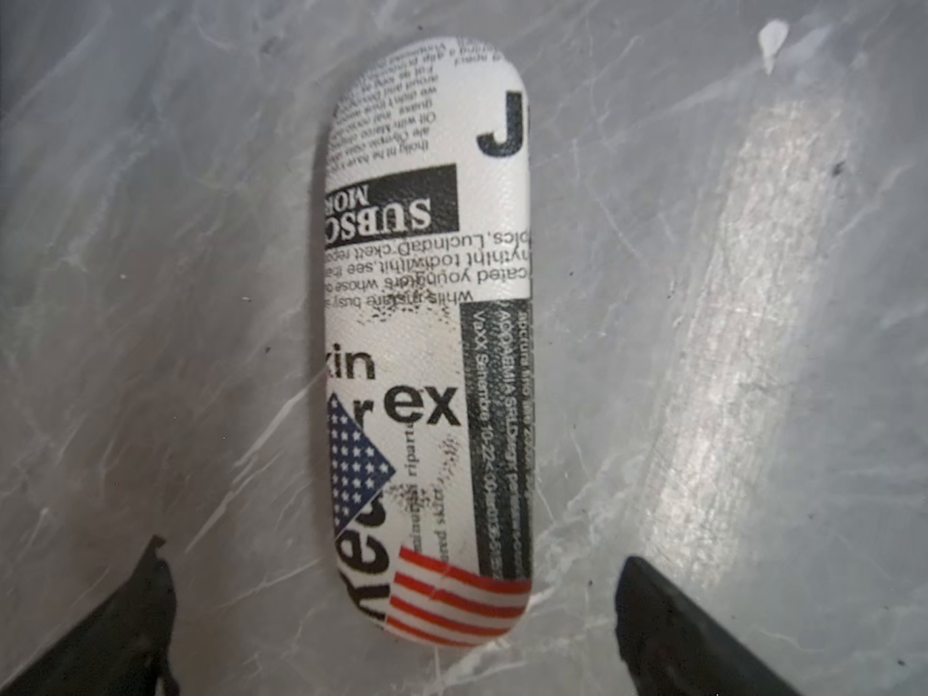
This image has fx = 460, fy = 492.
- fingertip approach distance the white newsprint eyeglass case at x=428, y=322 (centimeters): 4.3
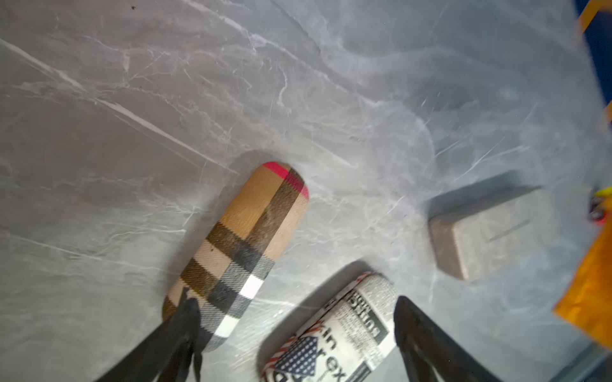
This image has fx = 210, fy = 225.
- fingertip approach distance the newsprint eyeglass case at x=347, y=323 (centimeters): 6.0
